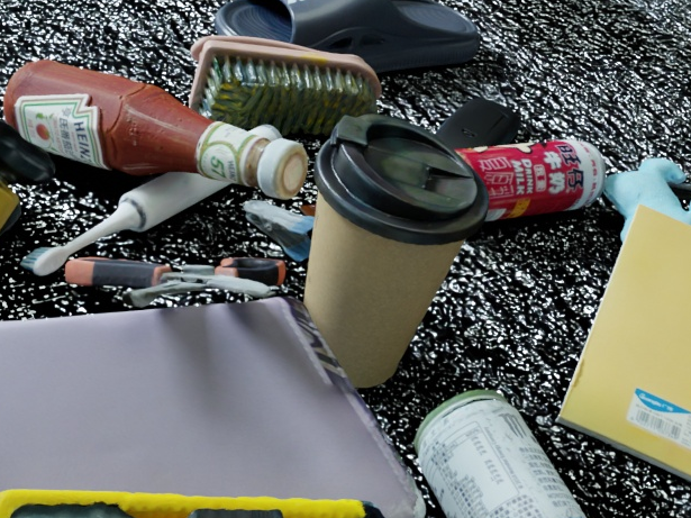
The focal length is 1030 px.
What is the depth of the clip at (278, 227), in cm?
66.7
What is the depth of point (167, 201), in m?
0.638
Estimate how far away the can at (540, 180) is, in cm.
75.4
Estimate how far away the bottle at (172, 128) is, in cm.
63.2
